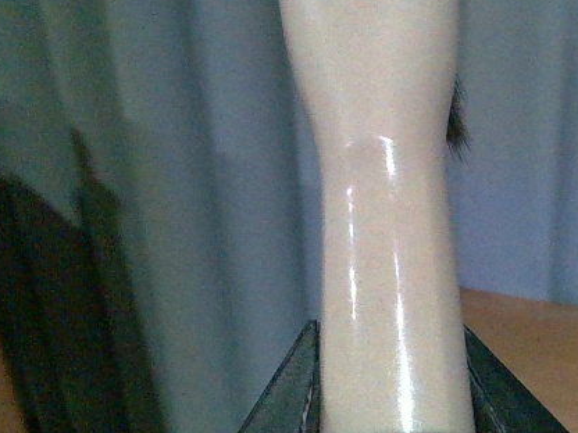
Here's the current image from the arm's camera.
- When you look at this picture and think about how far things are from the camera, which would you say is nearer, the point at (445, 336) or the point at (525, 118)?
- The point at (445, 336).
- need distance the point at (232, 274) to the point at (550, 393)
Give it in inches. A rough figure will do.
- Approx. 17 inches.
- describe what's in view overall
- A glossy, smooth object fills the middle of the frame from top to bottom, wider at the top, with black gripper parts on either side of its lower end. Behind it is a blurry backdrop with vertical folds like a curtain, dark shadows on the left and a brownish surface at lower right.
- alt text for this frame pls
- Close-up of a shiny, smooth object between black gripper fingers in front of a folded backdrop.
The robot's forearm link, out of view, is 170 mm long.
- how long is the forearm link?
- The forearm link is 170 mm long.
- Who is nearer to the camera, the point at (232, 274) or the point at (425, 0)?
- The point at (425, 0).
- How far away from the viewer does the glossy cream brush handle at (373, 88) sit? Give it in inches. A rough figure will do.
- Approx. 4 inches.
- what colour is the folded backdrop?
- Blue-grey
